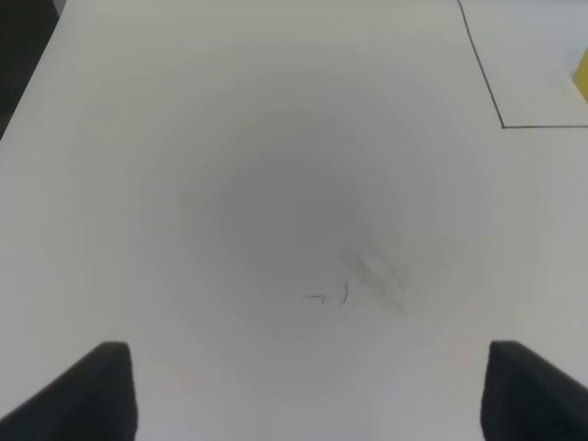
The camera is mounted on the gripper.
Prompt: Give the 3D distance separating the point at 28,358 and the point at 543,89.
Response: Just about 499 mm.

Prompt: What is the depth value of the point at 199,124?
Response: The camera is 519 mm from the point at 199,124.

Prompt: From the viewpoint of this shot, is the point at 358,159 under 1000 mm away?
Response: Yep

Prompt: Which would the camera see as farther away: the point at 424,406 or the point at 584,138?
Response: The point at 584,138, it's more distant.

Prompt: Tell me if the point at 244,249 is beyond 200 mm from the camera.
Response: Yep

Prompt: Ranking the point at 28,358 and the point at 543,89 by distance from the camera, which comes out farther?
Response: The point at 543,89 is more distant.

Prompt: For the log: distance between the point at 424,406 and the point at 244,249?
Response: Roughly 171 mm in a straight line.

